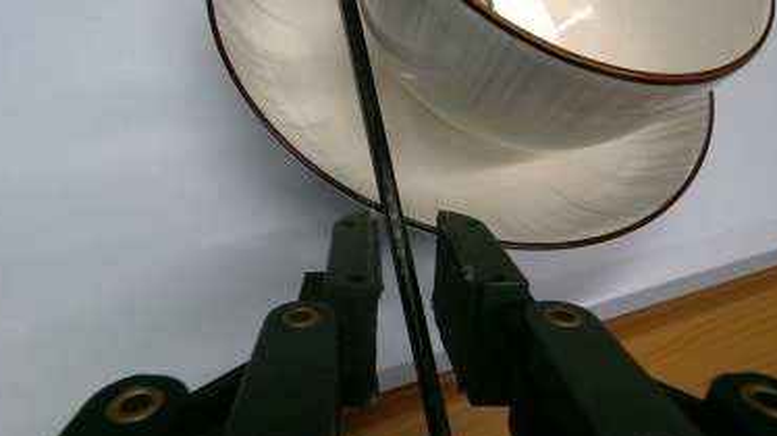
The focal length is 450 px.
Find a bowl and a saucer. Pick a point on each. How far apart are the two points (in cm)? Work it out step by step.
Bowl: pixel (549, 75), depth ≈ 9.6 cm
Saucer: pixel (570, 198), depth ≈ 15.5 cm
Offset across the image ≈ 3.6 cm
Depth offset = 15.5 − 9.6 = 5.9 cm
Straight-line distance = √(offset across the image² + depth offset²) = √(3.6² + 5.9²) = 6.9 cm
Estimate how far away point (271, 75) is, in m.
0.146
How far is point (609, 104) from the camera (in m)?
0.102
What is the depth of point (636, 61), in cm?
14.4
